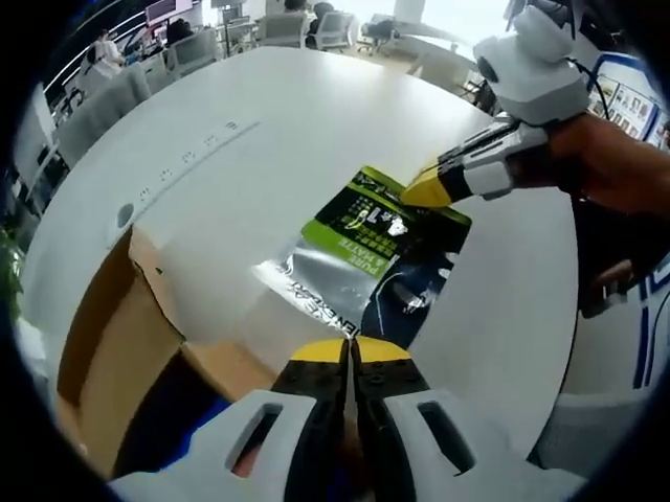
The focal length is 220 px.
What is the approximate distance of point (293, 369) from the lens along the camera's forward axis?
0.077 m

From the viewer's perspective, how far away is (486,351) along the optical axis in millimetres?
155

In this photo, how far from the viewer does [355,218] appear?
0.608 ft

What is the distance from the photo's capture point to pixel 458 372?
0.482 feet

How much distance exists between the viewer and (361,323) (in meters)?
0.153

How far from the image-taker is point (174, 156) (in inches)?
9.51

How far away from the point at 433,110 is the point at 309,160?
29.1 centimetres

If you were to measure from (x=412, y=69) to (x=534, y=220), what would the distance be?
2004 millimetres

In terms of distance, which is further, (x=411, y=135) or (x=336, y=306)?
(x=411, y=135)

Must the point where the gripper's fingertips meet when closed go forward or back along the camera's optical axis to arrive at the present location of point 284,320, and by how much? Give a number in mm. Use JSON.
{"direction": "forward", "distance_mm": 36}

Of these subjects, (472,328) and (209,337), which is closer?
(209,337)

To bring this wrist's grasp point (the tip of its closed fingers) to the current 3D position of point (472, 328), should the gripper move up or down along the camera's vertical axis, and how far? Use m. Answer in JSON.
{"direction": "down", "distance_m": 0.027}

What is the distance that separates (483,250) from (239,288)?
24.2 cm

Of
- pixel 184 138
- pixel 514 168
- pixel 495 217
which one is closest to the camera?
pixel 514 168

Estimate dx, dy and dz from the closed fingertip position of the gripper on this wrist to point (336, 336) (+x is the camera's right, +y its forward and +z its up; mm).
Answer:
(-3, 33, -20)

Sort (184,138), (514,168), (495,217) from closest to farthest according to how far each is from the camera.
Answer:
(514,168) → (495,217) → (184,138)

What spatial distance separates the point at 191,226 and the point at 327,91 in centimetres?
33.3

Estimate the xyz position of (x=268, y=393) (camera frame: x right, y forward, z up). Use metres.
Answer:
(-0.025, 0.059, -0.051)

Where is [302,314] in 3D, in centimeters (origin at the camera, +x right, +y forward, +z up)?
(-3.2, 16.4, -5.5)

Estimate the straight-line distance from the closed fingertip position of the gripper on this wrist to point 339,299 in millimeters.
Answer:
36

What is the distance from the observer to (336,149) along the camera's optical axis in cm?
25.8

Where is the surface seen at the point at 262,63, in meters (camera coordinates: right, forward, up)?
(-0.238, 0.455, 0.524)

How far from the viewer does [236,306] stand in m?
0.161

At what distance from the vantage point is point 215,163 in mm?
235

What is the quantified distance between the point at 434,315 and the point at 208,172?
11.48 inches

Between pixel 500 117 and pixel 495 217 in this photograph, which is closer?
pixel 500 117

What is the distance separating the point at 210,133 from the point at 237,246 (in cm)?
21.9
